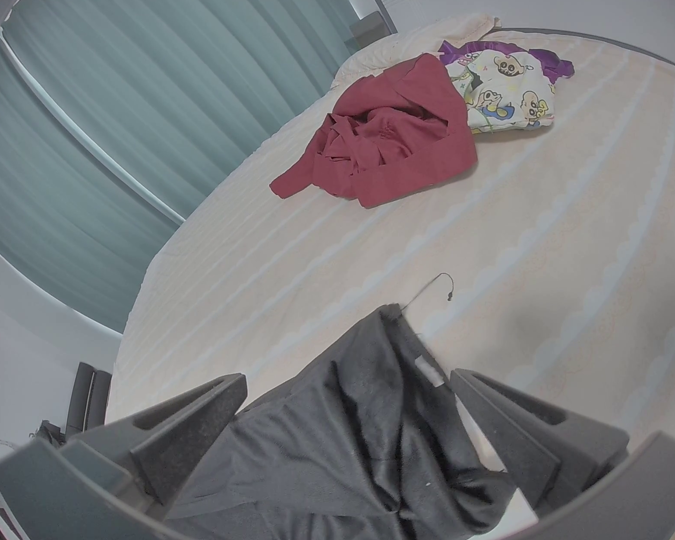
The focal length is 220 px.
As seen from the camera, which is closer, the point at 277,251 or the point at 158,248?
the point at 277,251

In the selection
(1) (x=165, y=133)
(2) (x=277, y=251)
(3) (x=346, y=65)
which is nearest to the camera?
(2) (x=277, y=251)

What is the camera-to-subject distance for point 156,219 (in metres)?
1.310

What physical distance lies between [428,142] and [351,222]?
0.146 m

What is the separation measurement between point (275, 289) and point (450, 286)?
0.225 meters

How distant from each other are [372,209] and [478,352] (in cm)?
20.7

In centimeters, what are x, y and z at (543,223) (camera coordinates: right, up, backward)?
(18.4, 4.0, -15.2)

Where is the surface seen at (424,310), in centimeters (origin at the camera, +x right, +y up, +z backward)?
(7.4, -3.4, -18.2)

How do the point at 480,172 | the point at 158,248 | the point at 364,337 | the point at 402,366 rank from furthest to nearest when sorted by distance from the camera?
the point at 158,248, the point at 480,172, the point at 364,337, the point at 402,366

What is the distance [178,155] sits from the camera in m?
1.130

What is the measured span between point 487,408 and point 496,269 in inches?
5.44

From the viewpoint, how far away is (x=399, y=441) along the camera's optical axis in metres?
0.119

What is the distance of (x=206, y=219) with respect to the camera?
796 millimetres

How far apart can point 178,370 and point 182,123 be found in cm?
141.1

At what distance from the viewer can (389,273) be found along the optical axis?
0.219m

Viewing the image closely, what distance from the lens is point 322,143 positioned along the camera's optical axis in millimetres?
366

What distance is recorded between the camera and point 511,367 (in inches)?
4.84

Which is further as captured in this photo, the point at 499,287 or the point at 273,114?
the point at 273,114

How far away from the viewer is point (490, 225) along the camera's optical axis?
0.601 ft

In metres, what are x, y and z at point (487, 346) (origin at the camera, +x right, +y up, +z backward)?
(0.109, -0.057, -0.140)

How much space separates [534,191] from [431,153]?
116mm

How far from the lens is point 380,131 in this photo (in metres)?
0.289

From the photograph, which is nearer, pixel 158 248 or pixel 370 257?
pixel 370 257
